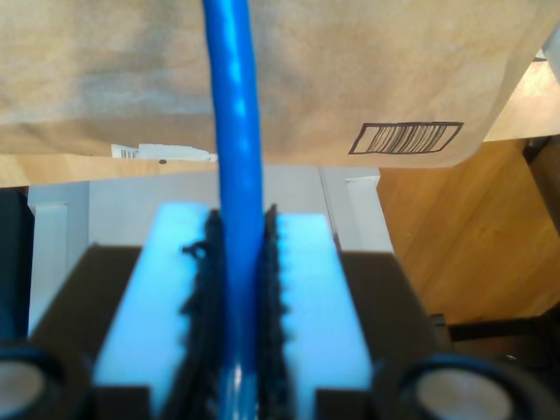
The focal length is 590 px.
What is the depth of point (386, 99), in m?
0.385
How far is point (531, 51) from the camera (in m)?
0.383
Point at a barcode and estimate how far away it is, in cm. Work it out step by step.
Pixel: (406, 136)
Edges: (357, 137), (453, 137)
Apparent span = 453 - 357 = 96 px
Actual span ~ 6.9 cm
Distance from the camera = focal length * actual span / apparent span = 590 * 6.9 / 96 = 42.4 cm
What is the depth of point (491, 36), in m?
0.364
